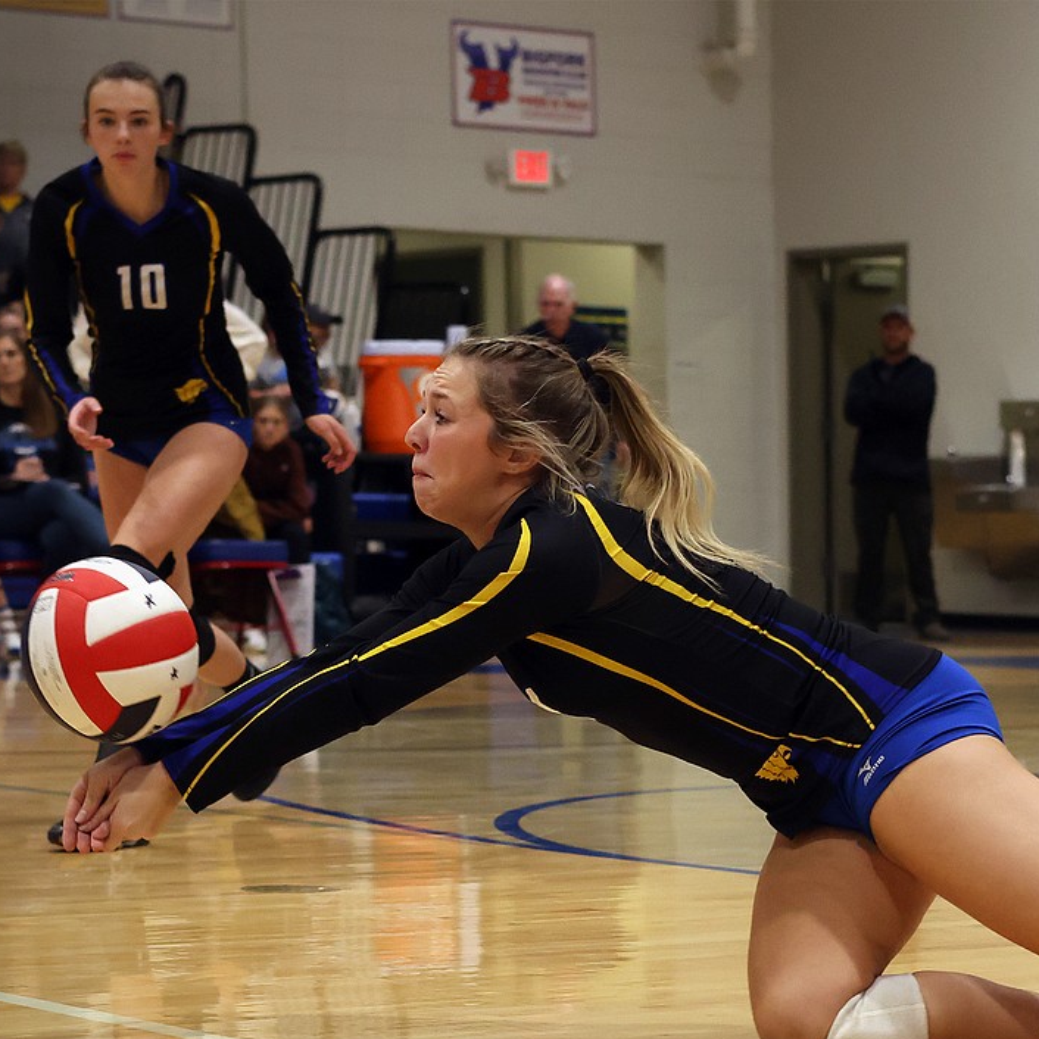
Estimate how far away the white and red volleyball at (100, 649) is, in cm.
307.0
